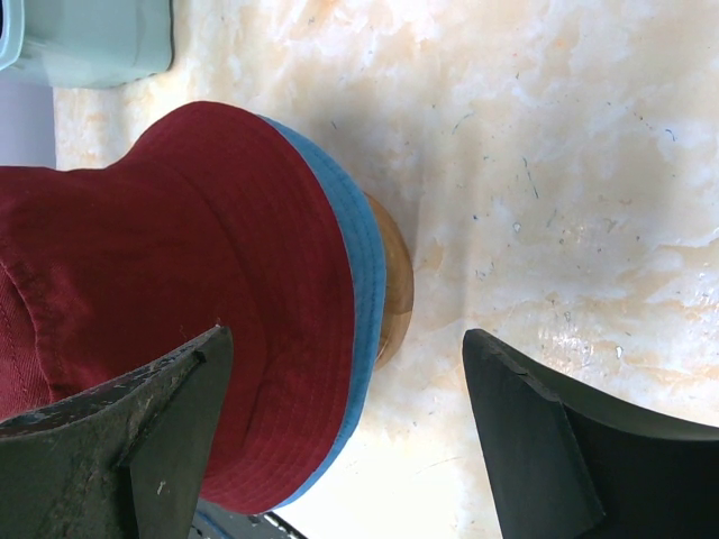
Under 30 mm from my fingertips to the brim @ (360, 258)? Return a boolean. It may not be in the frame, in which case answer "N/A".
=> false
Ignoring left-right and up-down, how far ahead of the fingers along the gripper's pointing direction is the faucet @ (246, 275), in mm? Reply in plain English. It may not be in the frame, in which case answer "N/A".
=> N/A
